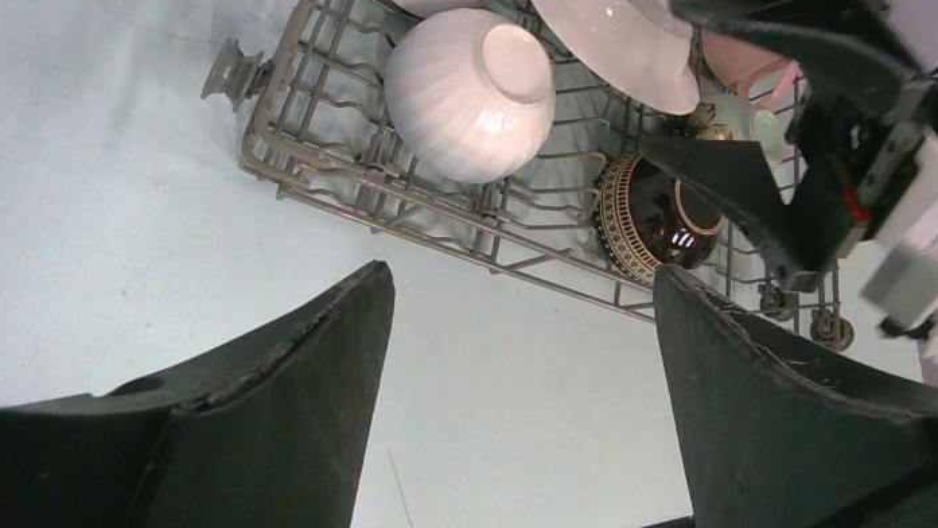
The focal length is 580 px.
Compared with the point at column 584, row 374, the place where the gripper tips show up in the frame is higher.
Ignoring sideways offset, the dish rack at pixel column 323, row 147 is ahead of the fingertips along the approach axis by 16.7 cm.
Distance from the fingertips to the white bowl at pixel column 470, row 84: 21.1 cm.
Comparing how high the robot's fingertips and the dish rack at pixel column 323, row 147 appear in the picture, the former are lower.
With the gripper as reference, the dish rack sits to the left.
